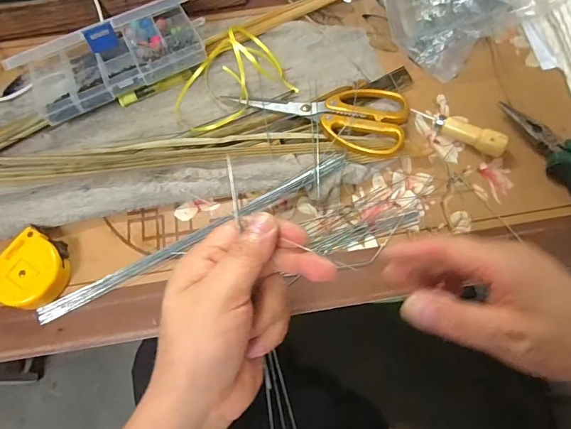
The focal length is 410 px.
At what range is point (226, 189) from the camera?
0.379 m

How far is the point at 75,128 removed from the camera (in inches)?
16.43

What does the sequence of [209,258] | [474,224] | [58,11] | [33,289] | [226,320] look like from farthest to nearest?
[58,11] → [474,224] → [33,289] → [209,258] → [226,320]

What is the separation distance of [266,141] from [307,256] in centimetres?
17.5

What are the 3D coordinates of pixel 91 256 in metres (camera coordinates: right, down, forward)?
(-0.175, 0.038, 0.369)

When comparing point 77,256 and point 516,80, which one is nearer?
point 77,256

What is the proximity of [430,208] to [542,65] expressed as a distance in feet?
0.728

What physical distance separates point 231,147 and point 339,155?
0.332 feet

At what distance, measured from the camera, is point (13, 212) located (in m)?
0.362

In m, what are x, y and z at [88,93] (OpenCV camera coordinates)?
(-0.195, -0.120, 0.403)

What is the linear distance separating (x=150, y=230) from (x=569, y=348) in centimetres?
32.5

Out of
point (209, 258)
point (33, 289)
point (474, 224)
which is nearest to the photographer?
point (209, 258)

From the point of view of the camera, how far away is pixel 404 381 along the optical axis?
865 millimetres

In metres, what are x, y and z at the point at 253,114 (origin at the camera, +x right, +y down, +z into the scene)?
(-0.033, -0.101, 0.410)

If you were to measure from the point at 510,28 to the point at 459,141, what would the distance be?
6.64 inches

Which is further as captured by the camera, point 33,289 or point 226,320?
point 33,289

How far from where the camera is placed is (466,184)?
38.7 centimetres

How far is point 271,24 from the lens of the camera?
0.452 meters

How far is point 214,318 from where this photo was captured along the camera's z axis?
0.206 meters

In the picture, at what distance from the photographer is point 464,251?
0.251 m

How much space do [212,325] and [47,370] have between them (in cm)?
103.8

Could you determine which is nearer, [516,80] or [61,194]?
[61,194]

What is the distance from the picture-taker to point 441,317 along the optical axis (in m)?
0.238
